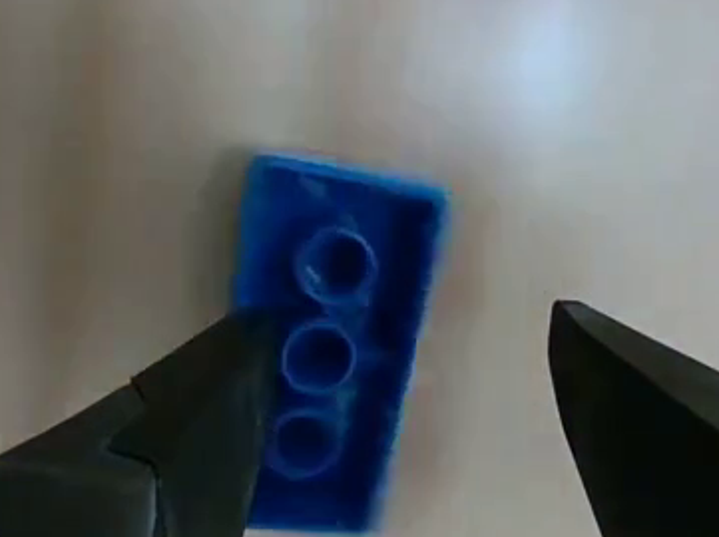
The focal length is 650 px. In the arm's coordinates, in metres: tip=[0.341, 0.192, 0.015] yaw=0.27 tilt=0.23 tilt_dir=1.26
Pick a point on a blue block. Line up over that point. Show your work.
Blue block: at (331, 335)
Going straight down, the gripper lands at: (404, 327)
Offset right in the picture ≈ -0.012 m
Offset up in the picture ≈ 0.000 m
Picture right, in the arm's axes = (cos(yaw), sin(yaw)) = (cos(0.27), sin(0.27)) = (0.964, 0.267)
Picture up, in the arm's axes = (-sin(yaw), cos(yaw)) = (-0.267, 0.964)
Move = offset right · picture right + offset up · picture up = -0.012 · (0.964, 0.267) + 0.000 · (-0.267, 0.964) = (-0.012, -0.003) m
Goal = tip + move = (0.341, 0.192) + (-0.012, -0.003) = (0.329, 0.189) m
Length of the move = √((-0.012)² + (-0.003)²) = 0.012 m
Lined up before moving (within 0.02 m)? 0.012 < 0.02, so yes
